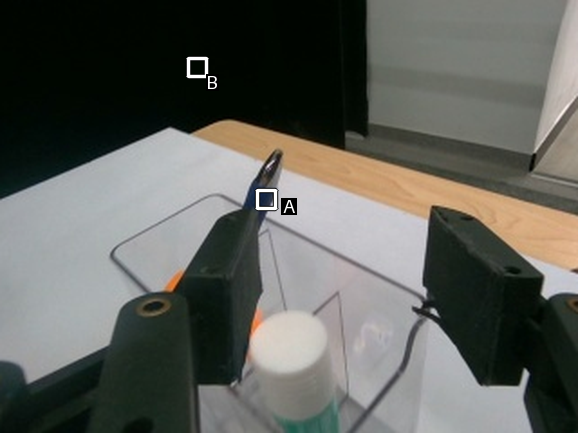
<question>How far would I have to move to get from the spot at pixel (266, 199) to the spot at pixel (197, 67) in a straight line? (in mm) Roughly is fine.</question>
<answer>The segment joining the spot at pixel (266, 199) and the spot at pixel (197, 67) has a length of 1067 mm.</answer>
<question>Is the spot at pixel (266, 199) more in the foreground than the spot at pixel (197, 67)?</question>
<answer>yes</answer>
